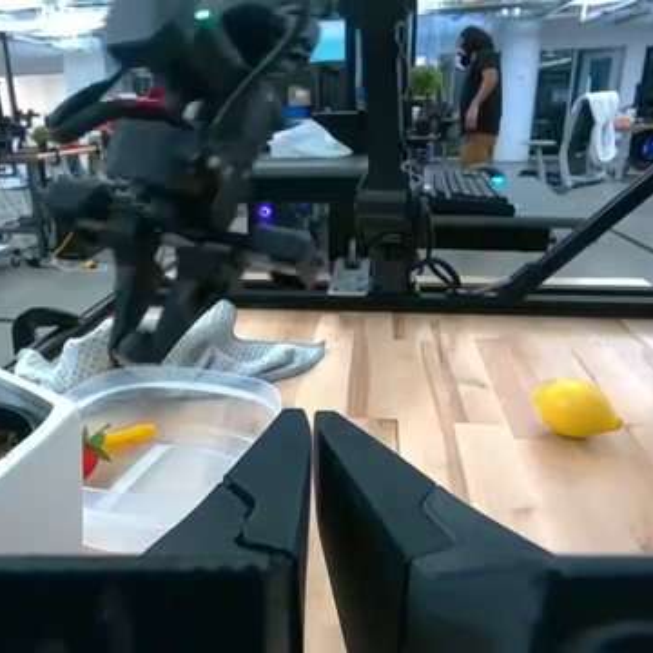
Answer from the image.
Operator: up or down, end-effector frame, gripper line to the small strawberry, how far
A) down 0.194 meters B) up 0.194 meters
Robot: A) down 0.194 meters
Operator: How far to the left or right of where the gripper is pointing is the small strawberry?
A) right 0.138 meters B) left 0.138 meters
Robot: B) left 0.138 meters
Operator: With respect to the gripper, is the yellow lemon located on the left or on the right?
A) right B) left
Robot: A) right
Operator: How much more forward travel do the fingers need to be level with the small strawberry?
A) 0.218 meters B) 0.306 meters C) 0.155 meters
Robot: B) 0.306 meters
Operator: Distance the end effector must still advance to come level with the yellow lemon?
A) 0.702 meters B) 0.071 meters C) 0.327 meters D) 0.152 meters
Robot: C) 0.327 meters
